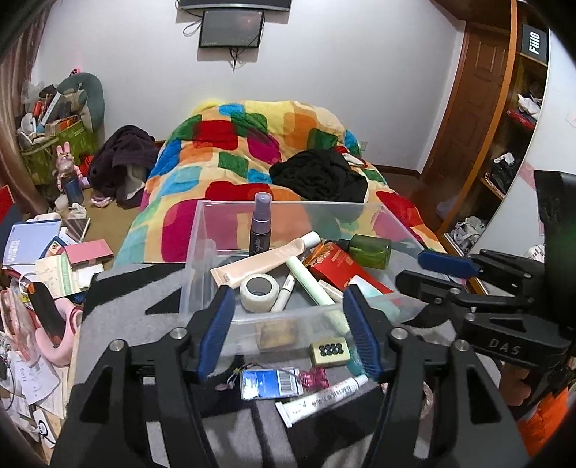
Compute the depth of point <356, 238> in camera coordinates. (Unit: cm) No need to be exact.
29 cm
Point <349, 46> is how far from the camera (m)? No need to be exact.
1.20 m
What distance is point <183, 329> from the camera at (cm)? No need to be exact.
7 cm
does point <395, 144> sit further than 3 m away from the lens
nope
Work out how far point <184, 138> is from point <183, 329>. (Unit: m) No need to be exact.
0.74 m
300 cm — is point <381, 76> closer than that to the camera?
yep
